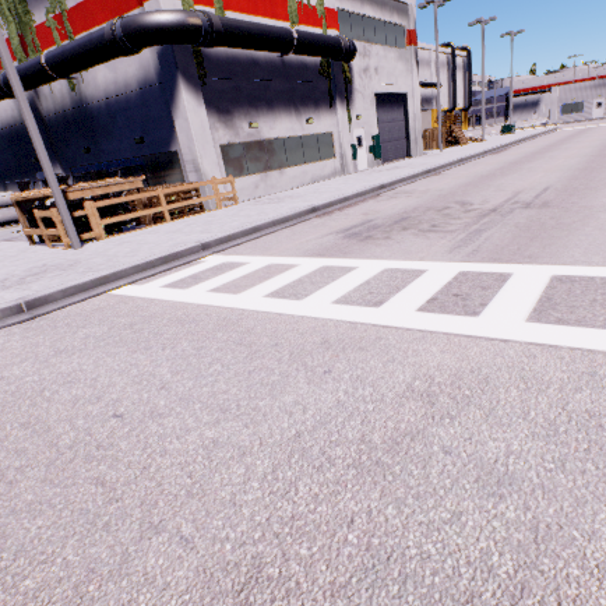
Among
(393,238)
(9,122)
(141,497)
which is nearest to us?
(141,497)

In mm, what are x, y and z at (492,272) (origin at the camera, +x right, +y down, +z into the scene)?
(3037, -469, 6928)

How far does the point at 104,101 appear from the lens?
2208 cm

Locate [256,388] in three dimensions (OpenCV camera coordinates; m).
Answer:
(-0.47, 0.91, 4.67)

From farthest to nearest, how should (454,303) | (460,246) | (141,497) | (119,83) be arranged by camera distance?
(119,83) > (460,246) > (454,303) > (141,497)

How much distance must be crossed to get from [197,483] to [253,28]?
20875 mm

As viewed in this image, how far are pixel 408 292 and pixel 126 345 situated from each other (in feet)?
13.6

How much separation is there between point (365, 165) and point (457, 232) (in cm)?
2162

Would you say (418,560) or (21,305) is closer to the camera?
(418,560)

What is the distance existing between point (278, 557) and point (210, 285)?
6732 mm

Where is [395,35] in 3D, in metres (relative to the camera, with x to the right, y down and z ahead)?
(6.63, -18.50, 32.22)

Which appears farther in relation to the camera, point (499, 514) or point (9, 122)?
point (9, 122)

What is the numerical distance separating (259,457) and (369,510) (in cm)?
110

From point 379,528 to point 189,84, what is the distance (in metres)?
19.6

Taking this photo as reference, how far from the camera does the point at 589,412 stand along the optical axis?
3325mm

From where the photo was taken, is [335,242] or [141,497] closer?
[141,497]

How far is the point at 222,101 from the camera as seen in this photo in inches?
806

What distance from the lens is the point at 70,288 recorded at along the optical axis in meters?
9.45

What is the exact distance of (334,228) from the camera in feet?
41.5

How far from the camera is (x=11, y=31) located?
23627 millimetres

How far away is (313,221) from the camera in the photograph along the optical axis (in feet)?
47.0

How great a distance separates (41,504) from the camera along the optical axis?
11.6 ft

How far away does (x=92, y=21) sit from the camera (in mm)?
20605
